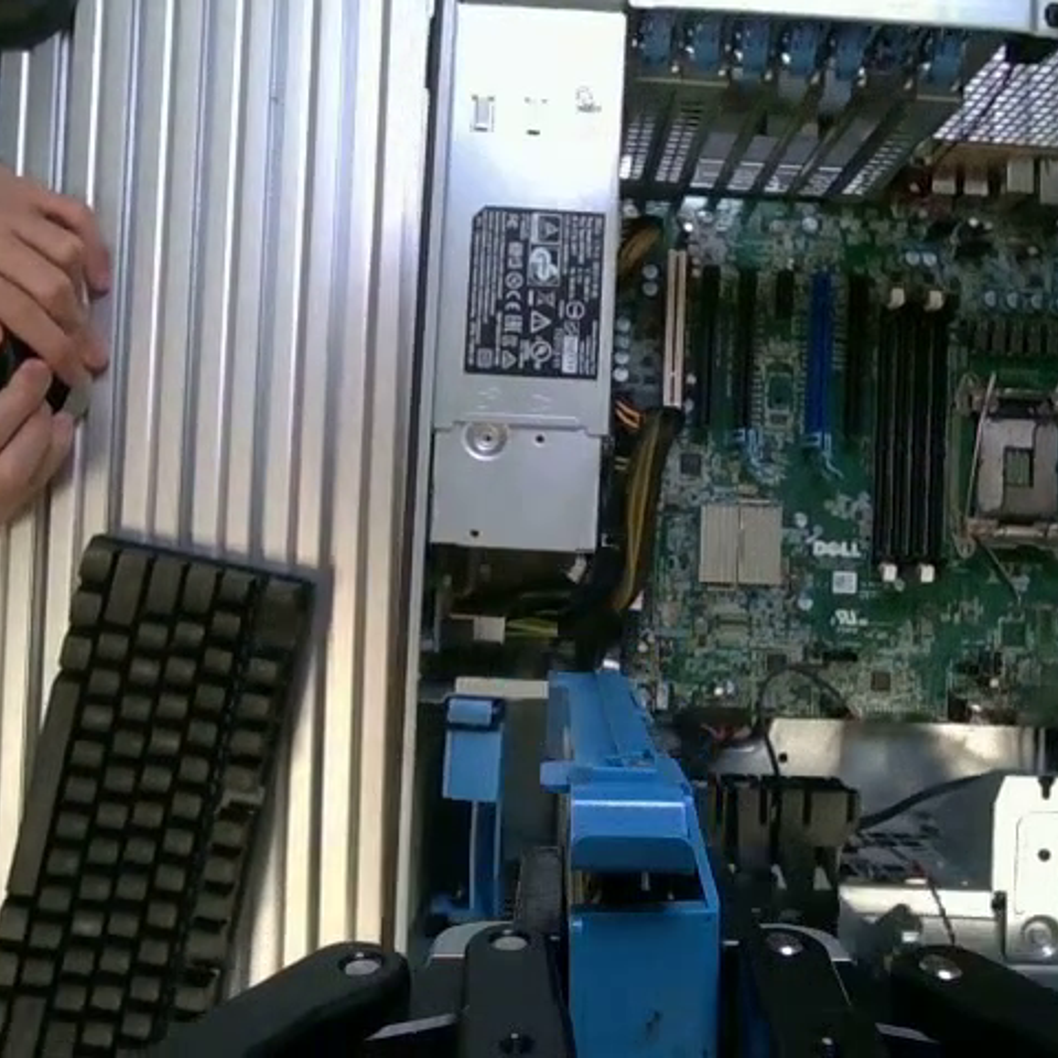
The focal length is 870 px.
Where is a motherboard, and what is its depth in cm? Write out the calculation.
Position in the image: (889, 486)
Endpoints: (895, 206), (895, 717)
Apparent size = 717 - 206 = 511 px
Physical size ≈ 28.4 cm
Distance = focal length · physical size / apparent size = 870 · 28.4 / 511 = 48.4 cm
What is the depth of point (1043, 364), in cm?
48.1
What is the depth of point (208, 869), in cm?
44.7
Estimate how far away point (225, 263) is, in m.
0.49
